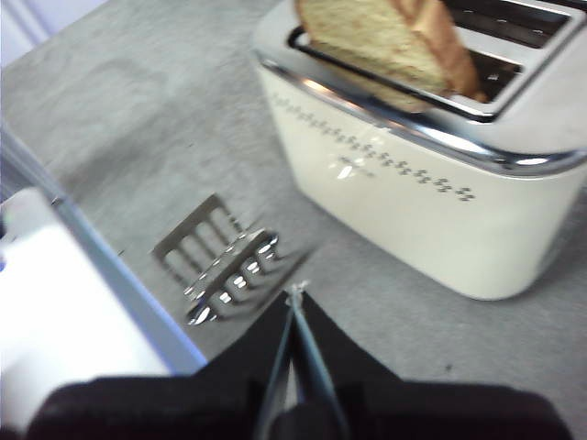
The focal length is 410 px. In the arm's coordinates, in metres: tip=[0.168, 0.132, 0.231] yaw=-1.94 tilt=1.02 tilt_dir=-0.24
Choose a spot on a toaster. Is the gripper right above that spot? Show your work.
Toaster: at (465, 187)
Spot straight below the gripper: (356, 426)
Error right in the image ≈ 0.079 m
Error up in the image ≈ 0.090 m
Image right, in the arm's axes = (cos(yaw), sin(yaw)) = (cos(-1.94), sin(-1.94)) = (-0.361, -0.933)
Image up, in the arm's axes = (-sin(yaw), cos(yaw)) = (0.933, -0.361)
Move = error right × image right + error up × image up = 0.079 × (-0.361, -0.933) + 0.090 × (0.933, -0.361) = (0.055, -0.106) m
Target = tip + move = (0.168, 0.132) + (0.055, -0.106) = (0.223, 0.026) m
Length of the move = √(0.055² + (-0.106)²) = 0.119 m
Lined up (within 0.02 m)? 0.119 ≥ 0.02, so no
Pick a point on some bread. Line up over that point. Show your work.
Bread: at (404, 40)
Spot straight below the gripper: (356, 426)
Error right in the image ≈ 0.055 m
Error up in the image ≈ 0.150 m
Image right, in the arm's axes = (cos(yaw), sin(yaw)) = (cos(-1.94), sin(-1.94)) = (-0.361, -0.933)
Image up, in the arm's axes = (-sin(yaw), cos(yaw)) = (0.933, -0.361)
Move = error right × image right + error up × image up = 0.055 × (-0.361, -0.933) + 0.150 × (0.933, -0.361) = (0.120, -0.105) m
Target = tip + move = (0.168, 0.132) + (0.120, -0.105) = (0.288, 0.027) m
Length of the move = √(0.120² + (-0.105)²) = 0.159 m
Already lined up (within 0.02 m)? 0.159 ≥ 0.02, so no
